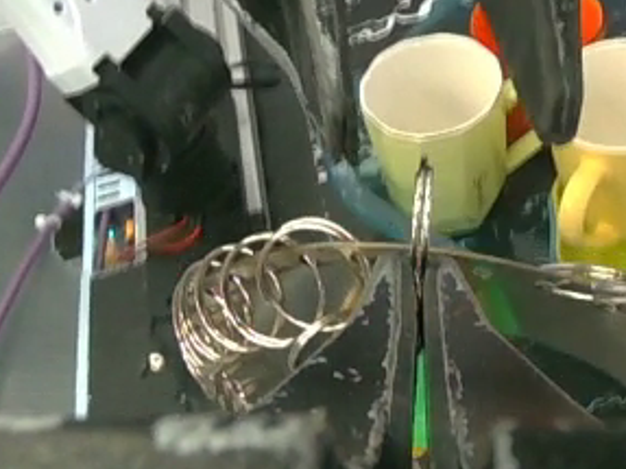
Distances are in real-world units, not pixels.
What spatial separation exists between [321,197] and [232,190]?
0.061m

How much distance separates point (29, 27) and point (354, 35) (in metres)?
0.282

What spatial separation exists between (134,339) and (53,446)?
541 mm

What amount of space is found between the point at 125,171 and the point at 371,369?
0.469 m

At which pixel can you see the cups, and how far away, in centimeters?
(435,118), 49.1 centimeters

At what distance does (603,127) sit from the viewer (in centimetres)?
43.5

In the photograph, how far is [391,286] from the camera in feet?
0.412

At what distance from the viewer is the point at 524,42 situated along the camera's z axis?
6.00 inches

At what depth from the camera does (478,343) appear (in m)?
0.102

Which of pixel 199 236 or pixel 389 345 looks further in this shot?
pixel 199 236

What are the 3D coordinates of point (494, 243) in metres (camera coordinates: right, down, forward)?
(0.114, 0.006, 0.532)

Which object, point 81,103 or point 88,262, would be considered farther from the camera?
point 88,262

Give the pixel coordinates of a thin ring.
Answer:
(422, 212)

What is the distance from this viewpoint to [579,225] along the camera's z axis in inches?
16.36

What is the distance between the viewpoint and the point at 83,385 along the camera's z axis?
0.557 m

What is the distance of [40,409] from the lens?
557 mm

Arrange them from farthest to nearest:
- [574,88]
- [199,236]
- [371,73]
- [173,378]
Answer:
[199,236] > [173,378] > [371,73] > [574,88]

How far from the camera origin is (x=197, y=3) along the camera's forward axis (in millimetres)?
758

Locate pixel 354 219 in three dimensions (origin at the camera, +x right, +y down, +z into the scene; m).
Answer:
(0.029, -0.011, 0.578)
